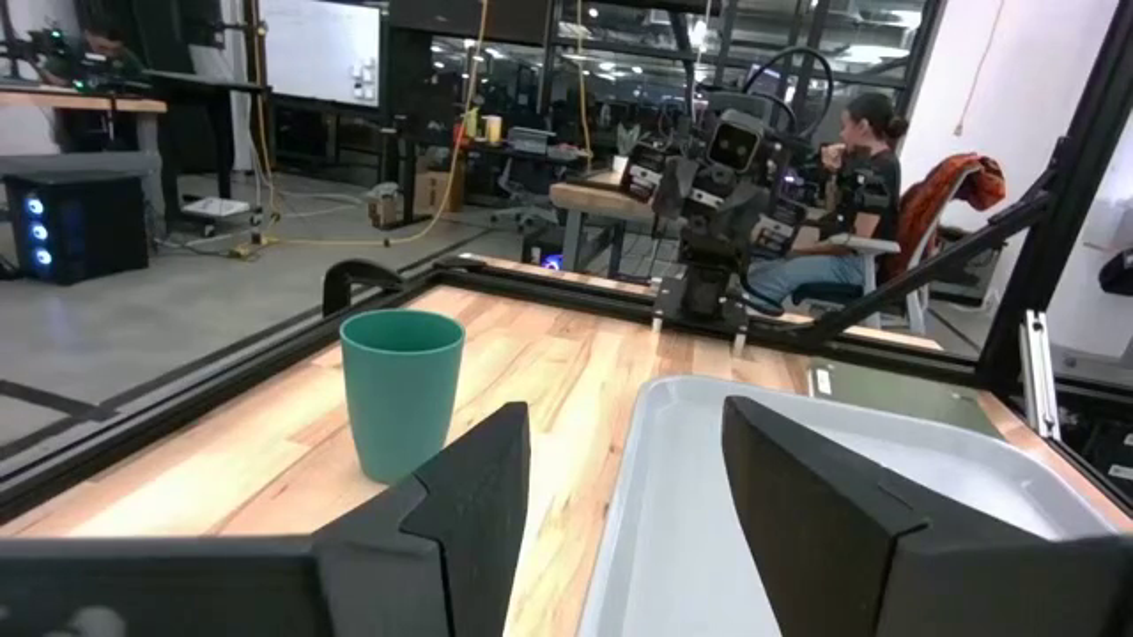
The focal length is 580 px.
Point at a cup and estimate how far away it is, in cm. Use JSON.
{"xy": [422, 372], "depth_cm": 35.2}
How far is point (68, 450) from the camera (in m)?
0.35
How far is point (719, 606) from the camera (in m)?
0.32
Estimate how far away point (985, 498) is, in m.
0.47
